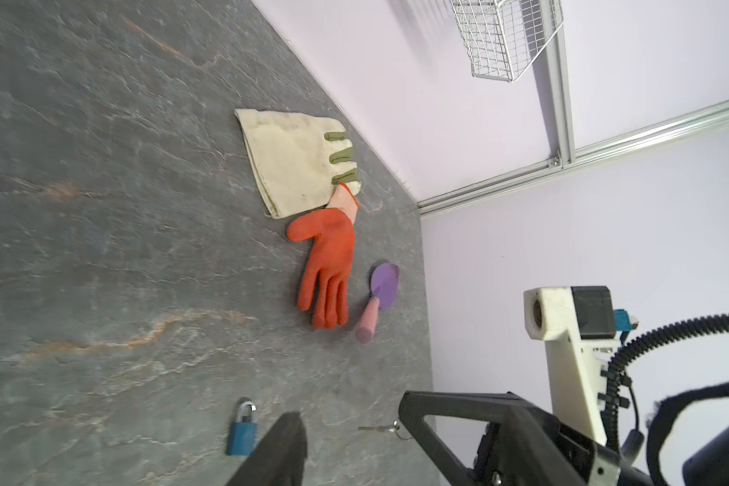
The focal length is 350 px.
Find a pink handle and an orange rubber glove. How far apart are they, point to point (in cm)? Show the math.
Pink handle: at (367, 323), depth ~ 50.7 cm
Orange rubber glove: at (326, 224), depth ~ 50.0 cm
Difference in the image plane ~ 14.7 cm
Depth difference = 50.7 - 50.0 = 0.7 cm
Straight-line distance = sqrt(difference in the image plane**2 + depth difference**2) = sqrt(14.7**2 + 0.7**2) = 14.7 cm
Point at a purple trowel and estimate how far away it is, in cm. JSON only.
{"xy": [385, 279], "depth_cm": 64.0}
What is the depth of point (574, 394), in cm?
20.5
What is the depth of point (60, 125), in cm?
25.3
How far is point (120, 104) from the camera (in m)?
0.294
